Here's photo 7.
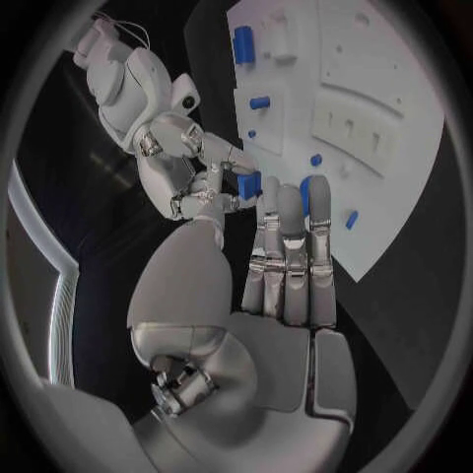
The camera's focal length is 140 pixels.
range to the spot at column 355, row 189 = 5.6 inches
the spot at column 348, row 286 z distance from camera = 8.4 inches
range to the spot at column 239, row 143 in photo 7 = 14.6 inches
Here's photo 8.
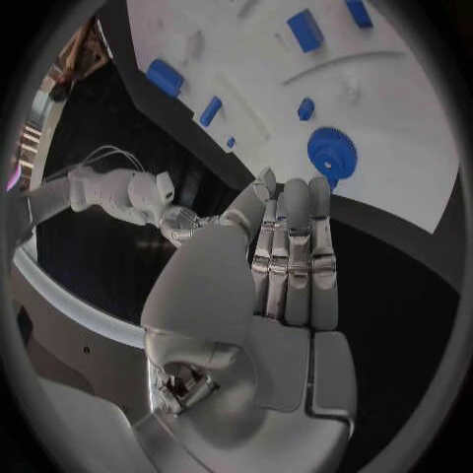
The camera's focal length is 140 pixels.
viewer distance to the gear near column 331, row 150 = 4.4 inches
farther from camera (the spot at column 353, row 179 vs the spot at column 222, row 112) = the spot at column 222, row 112
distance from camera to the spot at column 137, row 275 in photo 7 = 28.4 inches
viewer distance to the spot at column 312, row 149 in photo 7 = 7.0 inches
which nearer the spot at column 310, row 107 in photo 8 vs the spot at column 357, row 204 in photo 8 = the spot at column 310, row 107 in photo 8
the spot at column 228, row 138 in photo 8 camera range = 9.3 inches
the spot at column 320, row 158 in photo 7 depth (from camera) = 6.8 inches
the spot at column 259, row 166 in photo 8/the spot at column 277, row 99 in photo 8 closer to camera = the spot at column 277, row 99 in photo 8
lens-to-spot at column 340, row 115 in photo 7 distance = 4.4 inches
